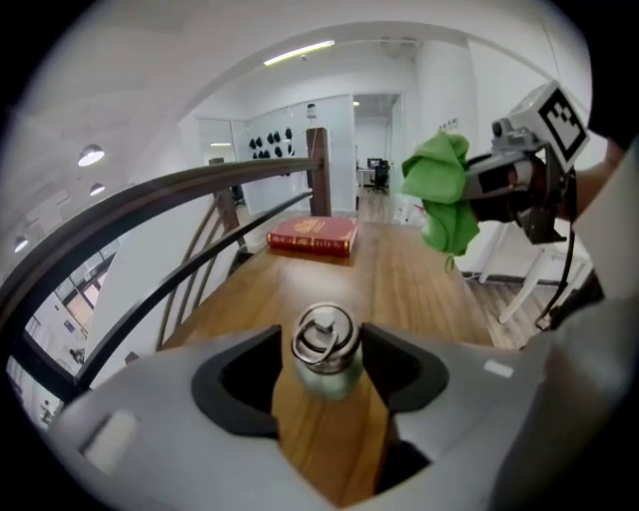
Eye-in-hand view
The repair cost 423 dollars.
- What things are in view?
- A bottle, a red book, a green cloth, a wooden table, a railing, ceiling lights and two grippers are in view.
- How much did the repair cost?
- 423 dollars
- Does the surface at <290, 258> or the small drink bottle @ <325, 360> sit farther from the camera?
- The surface at <290, 258>
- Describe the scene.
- A gripper's black-tipped jaws are around a bottle with a metal ring on its lid, above a wooden table. A red book lies farther back on the table, and another gripper on the right holds a green cloth. Behind them is a bright white room with a dark railing on the left.
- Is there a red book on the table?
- Yes, a red book is lying on the table.
